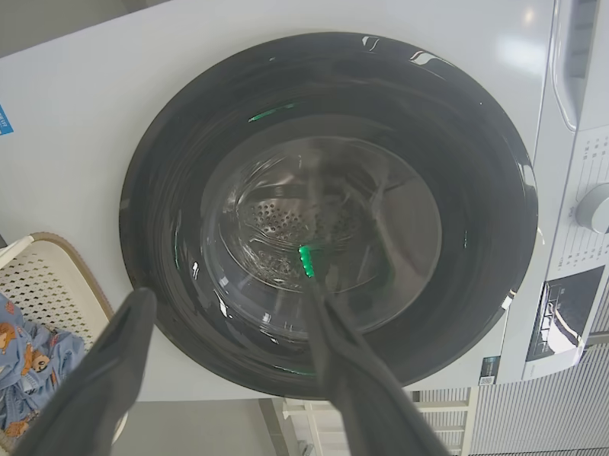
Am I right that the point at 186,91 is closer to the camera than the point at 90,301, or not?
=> Yes.
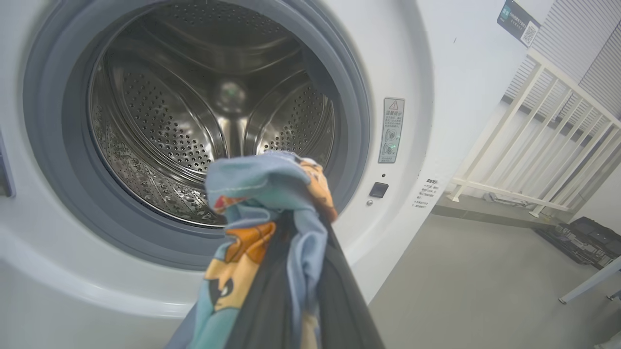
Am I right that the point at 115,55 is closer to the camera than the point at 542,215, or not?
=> Yes.
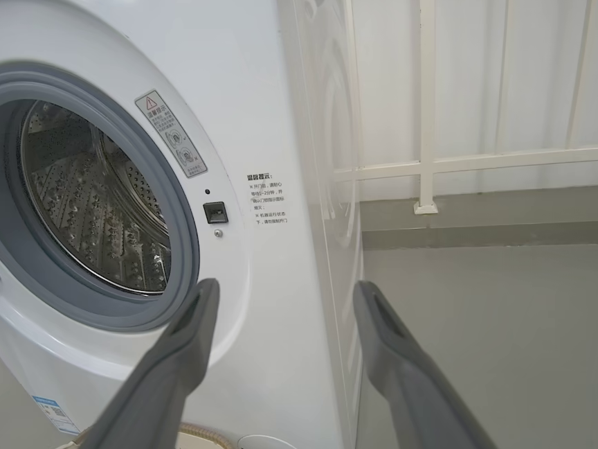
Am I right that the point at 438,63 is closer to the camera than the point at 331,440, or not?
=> No.
